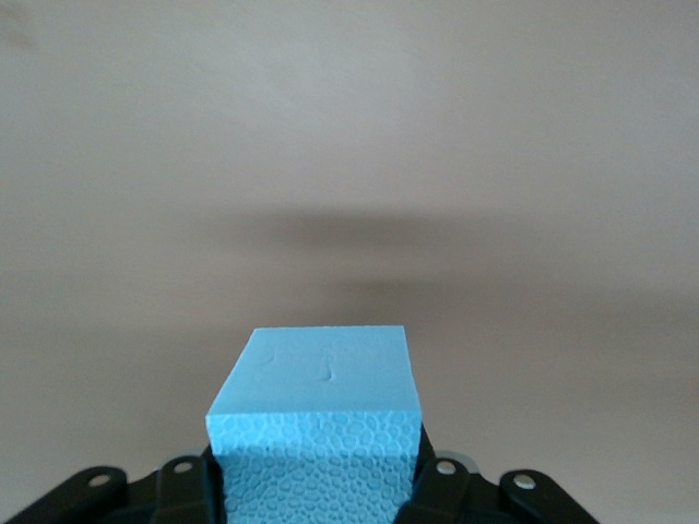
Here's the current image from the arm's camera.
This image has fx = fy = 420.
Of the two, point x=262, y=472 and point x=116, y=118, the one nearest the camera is point x=262, y=472.
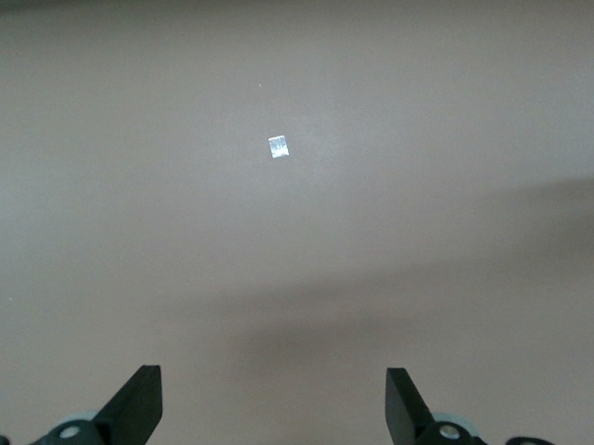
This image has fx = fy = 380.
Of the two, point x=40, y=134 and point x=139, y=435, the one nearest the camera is point x=139, y=435.
